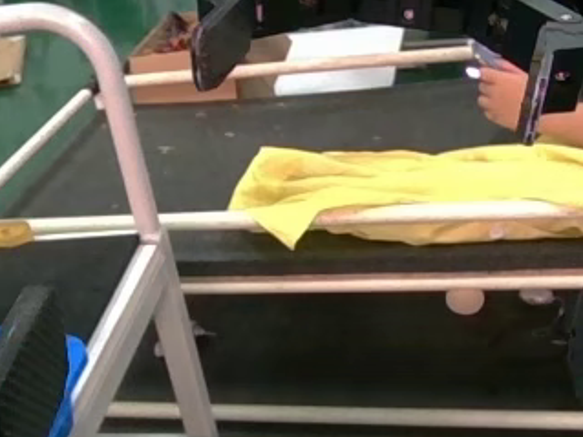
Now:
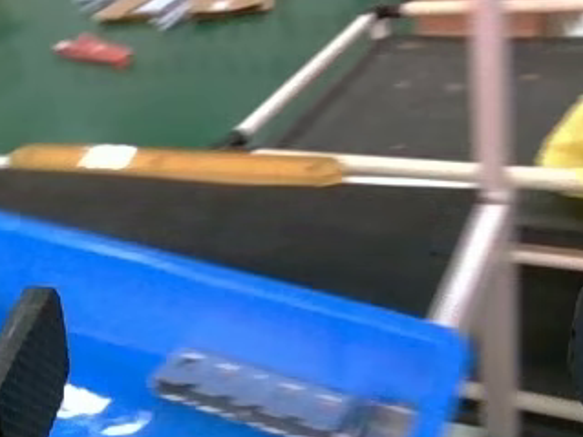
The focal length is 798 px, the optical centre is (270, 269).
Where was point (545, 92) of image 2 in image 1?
[240, 146]
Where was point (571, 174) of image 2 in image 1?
[245, 214]
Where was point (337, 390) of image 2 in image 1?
out of view
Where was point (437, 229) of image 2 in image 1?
[100, 270]
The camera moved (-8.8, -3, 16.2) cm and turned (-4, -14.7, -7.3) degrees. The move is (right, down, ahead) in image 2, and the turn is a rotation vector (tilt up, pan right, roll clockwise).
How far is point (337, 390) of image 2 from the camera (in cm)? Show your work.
Match in image 1: out of view, so can't triangulate
Estimated depth ≈ 41.3 cm
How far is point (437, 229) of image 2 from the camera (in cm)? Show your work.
Match in image 1: (100, 270)
Lens distortion: small
Without the rotation = (100, 270) rotated by (4, 14.7, 7.3) degrees = (311, 206)
Disparity in x = 311 − 437 = -126 px
Pixels from centre = 311 − 270 = 41 px
Depth = (focal length × move right − pixels from centre × move ahead) ÷ disparity = (798 × (-8.8) − 41 × 16.2) ÷ (-126) = (-7022.4 − 664.2) ÷ (-126) = -7686.6 ÷ (-126) = 61.0 cm
